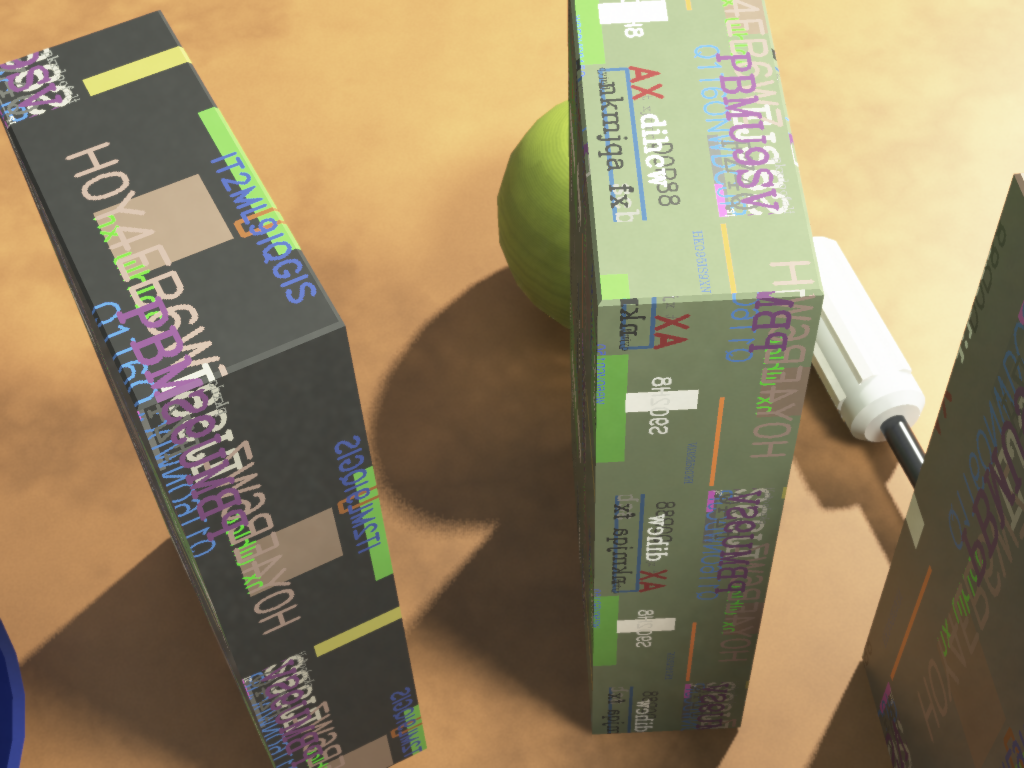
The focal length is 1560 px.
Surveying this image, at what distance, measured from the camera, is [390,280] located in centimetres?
51.0

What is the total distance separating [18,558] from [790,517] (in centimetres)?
22.4

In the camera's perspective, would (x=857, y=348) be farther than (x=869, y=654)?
Yes

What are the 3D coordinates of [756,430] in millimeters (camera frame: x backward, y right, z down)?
(-301, 47, 9)

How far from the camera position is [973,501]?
316 mm

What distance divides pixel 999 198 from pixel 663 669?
0.230 meters

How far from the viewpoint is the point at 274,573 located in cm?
31.5

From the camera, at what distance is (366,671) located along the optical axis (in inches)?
14.32

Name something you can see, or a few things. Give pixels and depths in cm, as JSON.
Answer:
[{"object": "box", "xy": [681, 348], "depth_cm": 28.0}]

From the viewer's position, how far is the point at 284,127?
554mm

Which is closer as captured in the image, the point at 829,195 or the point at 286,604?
the point at 286,604

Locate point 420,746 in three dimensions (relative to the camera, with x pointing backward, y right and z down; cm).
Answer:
(-40.8, -2.4, 9.5)

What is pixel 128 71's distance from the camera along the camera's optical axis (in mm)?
308

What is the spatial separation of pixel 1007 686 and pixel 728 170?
11.7cm

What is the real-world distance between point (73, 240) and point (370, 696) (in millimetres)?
144

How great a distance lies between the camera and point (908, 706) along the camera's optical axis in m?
0.382

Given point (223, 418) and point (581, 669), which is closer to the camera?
point (223, 418)

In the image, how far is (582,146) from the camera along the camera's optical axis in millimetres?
297
